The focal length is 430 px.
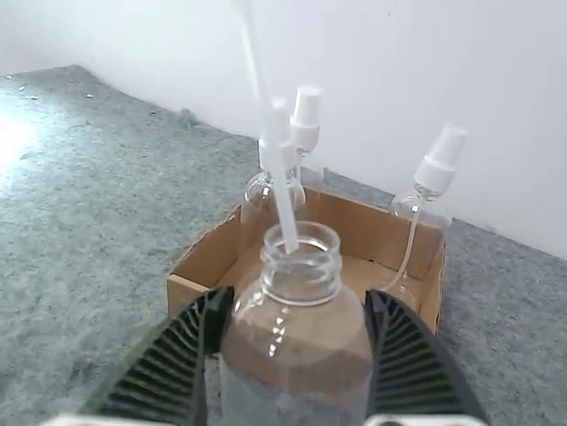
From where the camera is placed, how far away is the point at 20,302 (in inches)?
11.37

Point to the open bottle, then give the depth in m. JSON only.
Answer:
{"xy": [300, 300], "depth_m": 0.114}

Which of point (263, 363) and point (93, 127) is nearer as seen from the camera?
point (263, 363)

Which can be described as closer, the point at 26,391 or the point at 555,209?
the point at 26,391

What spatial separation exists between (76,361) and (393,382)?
9.06 inches

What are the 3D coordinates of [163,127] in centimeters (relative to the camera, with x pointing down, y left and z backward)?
(-10.5, 14.8, -53.4)

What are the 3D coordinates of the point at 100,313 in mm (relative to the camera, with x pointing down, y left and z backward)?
(66, 121, -289)

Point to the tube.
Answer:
(282, 202)

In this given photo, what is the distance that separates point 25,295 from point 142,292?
0.075 metres

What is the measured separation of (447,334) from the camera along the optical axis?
1.011 feet

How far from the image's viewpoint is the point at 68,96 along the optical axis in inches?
22.88

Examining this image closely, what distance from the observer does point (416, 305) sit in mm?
329

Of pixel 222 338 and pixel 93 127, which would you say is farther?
pixel 93 127

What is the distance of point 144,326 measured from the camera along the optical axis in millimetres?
283

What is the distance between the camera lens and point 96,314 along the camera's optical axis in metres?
0.288

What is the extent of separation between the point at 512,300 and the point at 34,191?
0.424m

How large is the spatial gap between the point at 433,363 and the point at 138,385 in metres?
0.060

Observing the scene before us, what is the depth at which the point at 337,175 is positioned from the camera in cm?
51.7

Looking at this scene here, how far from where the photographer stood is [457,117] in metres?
0.425
